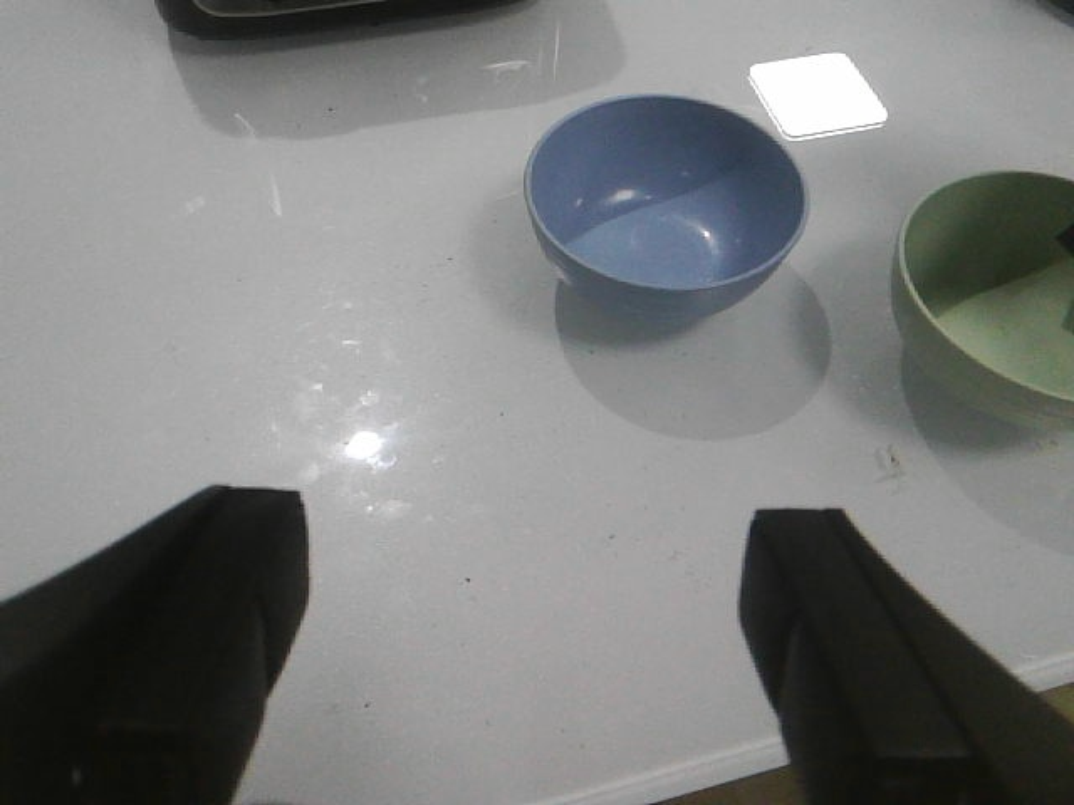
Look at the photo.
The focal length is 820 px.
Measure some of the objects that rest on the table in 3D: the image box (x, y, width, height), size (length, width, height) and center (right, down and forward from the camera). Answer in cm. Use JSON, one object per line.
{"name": "blue bowl", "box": [525, 96, 282, 226], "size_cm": [13.4, 13.0, 5.7], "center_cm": [6.0, -9.0, 41.0]}

